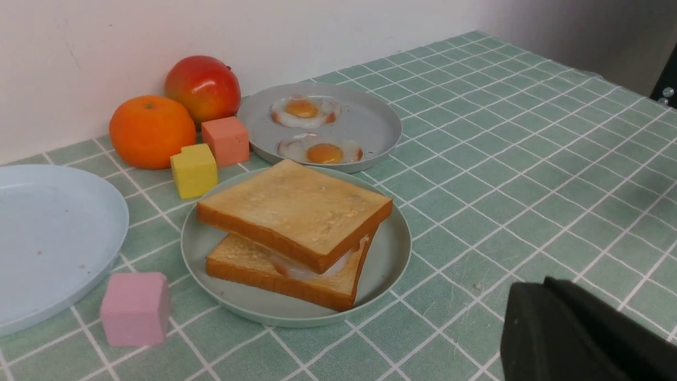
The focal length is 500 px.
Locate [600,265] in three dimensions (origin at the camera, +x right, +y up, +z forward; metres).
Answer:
(0.232, -0.067, 0.442)

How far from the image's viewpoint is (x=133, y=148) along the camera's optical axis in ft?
1.546

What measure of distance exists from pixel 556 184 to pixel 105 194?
448 millimetres

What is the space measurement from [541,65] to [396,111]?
31.9cm

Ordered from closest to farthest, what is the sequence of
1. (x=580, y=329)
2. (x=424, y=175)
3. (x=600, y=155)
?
(x=580, y=329) < (x=424, y=175) < (x=600, y=155)

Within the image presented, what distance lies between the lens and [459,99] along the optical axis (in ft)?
2.257

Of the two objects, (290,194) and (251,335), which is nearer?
(251,335)

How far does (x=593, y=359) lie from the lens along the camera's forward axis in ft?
0.281

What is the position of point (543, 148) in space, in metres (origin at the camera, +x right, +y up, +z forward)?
(0.247, 0.050, 0.601)

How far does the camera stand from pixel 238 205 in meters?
0.392

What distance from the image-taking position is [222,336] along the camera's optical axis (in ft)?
1.148

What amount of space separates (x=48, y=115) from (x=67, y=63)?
5.6 centimetres

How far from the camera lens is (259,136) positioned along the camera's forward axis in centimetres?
55.6

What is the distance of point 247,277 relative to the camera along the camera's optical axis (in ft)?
1.256

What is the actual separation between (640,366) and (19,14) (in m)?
0.512

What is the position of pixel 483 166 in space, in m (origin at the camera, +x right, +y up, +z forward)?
(0.161, 0.026, 0.556)

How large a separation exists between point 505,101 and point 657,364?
659mm

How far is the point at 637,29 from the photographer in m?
1.509

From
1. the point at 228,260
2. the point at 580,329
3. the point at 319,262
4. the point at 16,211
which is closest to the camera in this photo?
the point at 580,329

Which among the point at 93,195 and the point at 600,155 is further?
the point at 600,155

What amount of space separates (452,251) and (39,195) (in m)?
0.365

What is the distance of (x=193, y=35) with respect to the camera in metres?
0.553

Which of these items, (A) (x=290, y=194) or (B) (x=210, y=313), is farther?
(A) (x=290, y=194)
